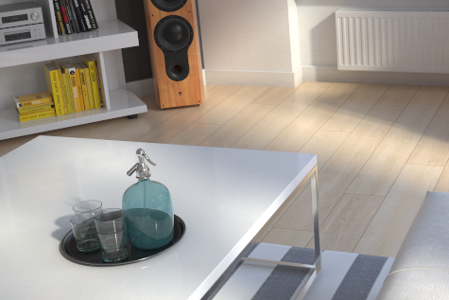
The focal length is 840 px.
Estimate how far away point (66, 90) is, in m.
4.646
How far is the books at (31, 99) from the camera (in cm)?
462.1
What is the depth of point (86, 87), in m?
4.709
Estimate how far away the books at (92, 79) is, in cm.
473.1
